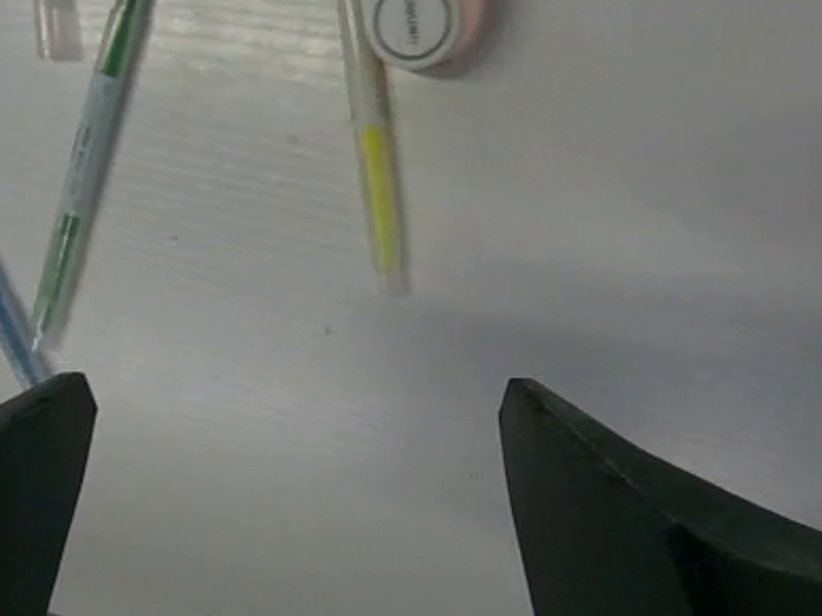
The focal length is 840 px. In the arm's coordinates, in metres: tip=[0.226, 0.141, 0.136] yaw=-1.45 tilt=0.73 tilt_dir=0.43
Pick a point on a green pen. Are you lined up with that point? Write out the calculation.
Green pen: pixel (100, 120)
Spot straight below the gripper: (410, 284)
Offset right in the picture: about -0.103 m
Offset up in the picture: about 0.052 m
Picture right, in the arm's axes = (cos(yaw), sin(yaw)) = (cos(-1.45), sin(-1.45)) = (0.121, -0.993)
Picture up, in the arm's axes = (-sin(yaw), cos(yaw)) = (0.993, 0.121)
Move = offset right * picture right + offset up * picture up = -0.103 * (0.121, -0.993) + 0.052 * (0.993, 0.121) = (0.039, 0.109) m
Target = tip + move = (0.226, 0.141) + (0.039, 0.109) = (0.265, 0.250) m
Distance to move = sqrt(0.039^2 + 0.109^2) = 0.116 m
Lined up (within 0.02 m)? 0.116 >= 0.02, so no
